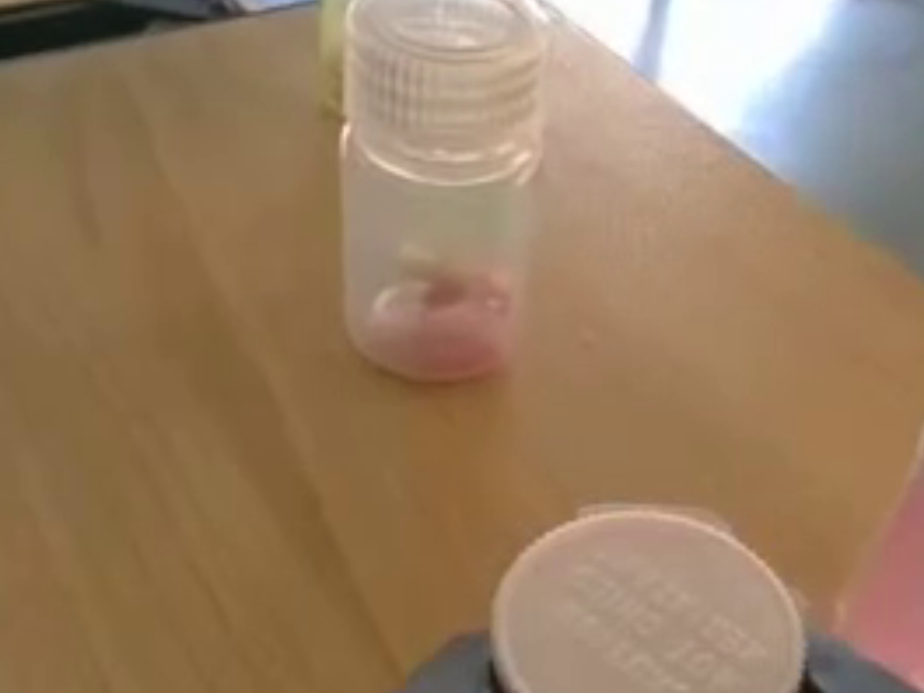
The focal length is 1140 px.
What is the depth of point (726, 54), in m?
2.511
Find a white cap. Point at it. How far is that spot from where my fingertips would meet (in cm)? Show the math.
Where the fingertips would meet: pixel (652, 675), depth ≈ 10.9 cm
White cap: pixel (645, 617), depth ≈ 9.3 cm
Ahead = object depth - fingertip depth = 9.3 - 10.9 = -1.6 cm
Right of the fingertips ≈ -0.2 cm
Down from the fingertips ≈ -0.7 cm
Total distance = √(ahead² + right² + down²) = √((-1.6)² + (-0.2)² + (-0.7)²) = 1.8 cm
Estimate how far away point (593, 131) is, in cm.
27.3
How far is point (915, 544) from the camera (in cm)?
12.9
